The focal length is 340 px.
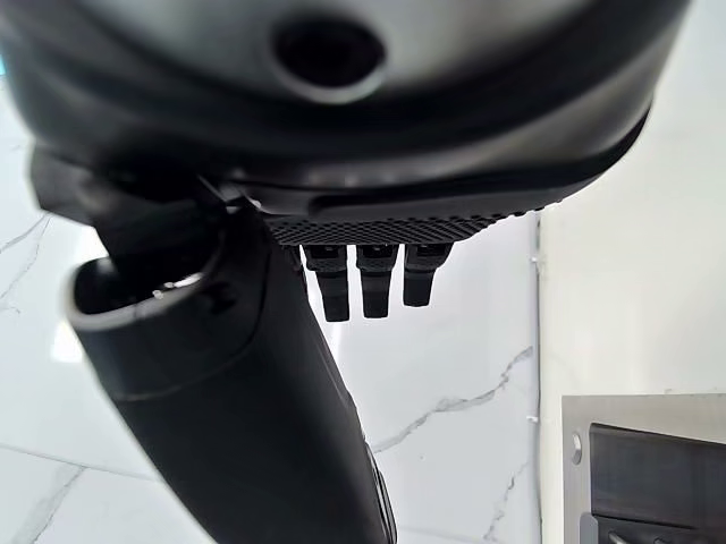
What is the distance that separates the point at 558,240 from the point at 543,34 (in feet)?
1.571

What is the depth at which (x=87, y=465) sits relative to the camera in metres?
0.435

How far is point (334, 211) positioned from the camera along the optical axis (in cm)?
6.4

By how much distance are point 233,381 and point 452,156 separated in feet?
0.177

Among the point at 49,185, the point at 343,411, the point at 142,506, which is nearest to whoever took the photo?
the point at 49,185

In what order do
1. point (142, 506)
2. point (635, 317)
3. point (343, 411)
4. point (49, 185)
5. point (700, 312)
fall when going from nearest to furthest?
point (49, 185), point (343, 411), point (700, 312), point (635, 317), point (142, 506)

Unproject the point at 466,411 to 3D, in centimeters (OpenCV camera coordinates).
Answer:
(14.9, 18.2, 48.7)

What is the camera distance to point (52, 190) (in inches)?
2.07

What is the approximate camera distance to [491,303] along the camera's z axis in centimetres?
50.9

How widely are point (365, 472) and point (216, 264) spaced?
0.068 m

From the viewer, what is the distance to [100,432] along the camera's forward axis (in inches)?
17.46

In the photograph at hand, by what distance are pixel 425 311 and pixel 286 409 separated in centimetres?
47.2

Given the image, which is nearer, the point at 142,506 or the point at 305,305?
the point at 305,305

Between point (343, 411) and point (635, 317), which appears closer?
point (343, 411)

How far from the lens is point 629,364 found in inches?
11.55

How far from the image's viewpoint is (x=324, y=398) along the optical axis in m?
0.073

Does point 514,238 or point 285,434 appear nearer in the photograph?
point 285,434

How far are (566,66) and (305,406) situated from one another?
73 millimetres

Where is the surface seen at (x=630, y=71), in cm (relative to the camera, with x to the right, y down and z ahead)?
(4.0, -3.2, 5.1)

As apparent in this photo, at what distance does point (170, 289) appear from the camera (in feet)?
0.169

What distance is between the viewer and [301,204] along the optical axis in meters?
0.061

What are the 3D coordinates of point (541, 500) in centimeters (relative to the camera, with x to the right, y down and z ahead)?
(24.0, 28.9, 45.8)

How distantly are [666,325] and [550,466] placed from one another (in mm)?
310
